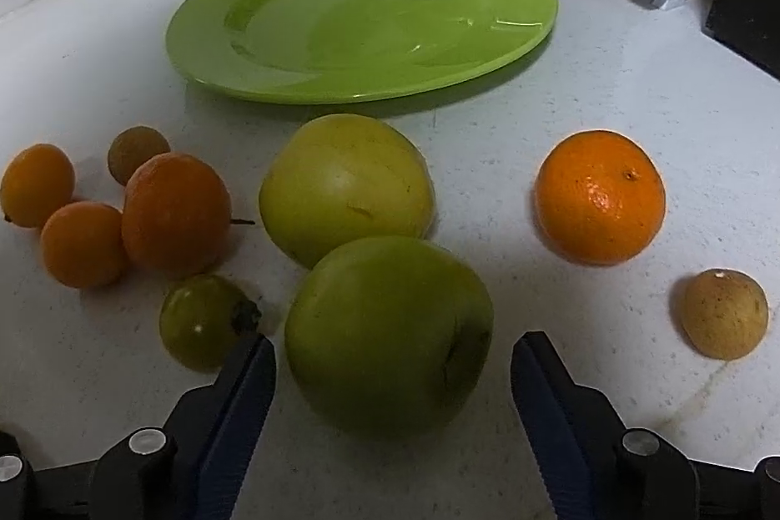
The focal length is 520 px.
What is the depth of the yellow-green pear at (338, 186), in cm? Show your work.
True span ≈ 4.9 cm
Edges: (259, 209), (425, 162)
Apparent span = √((425 - 259)² + (209 - 162)²) = 173 px
Depth = focal length × true span / apparent span = 520 × 4.9 / 173 = 14.7 cm
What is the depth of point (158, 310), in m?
0.158
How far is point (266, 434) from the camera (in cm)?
12.7
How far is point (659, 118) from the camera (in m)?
0.210
